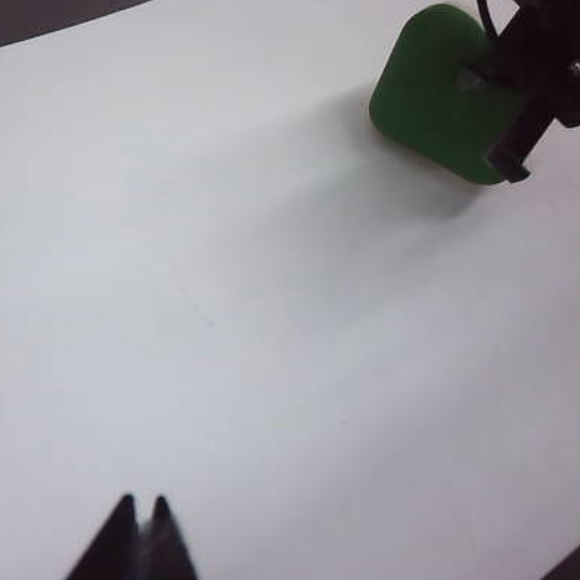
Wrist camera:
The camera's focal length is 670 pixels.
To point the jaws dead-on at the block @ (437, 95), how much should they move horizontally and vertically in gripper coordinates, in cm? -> Right by 14.8 cm; down by 3.6 cm.
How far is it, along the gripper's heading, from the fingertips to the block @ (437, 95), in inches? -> 13.5 in.
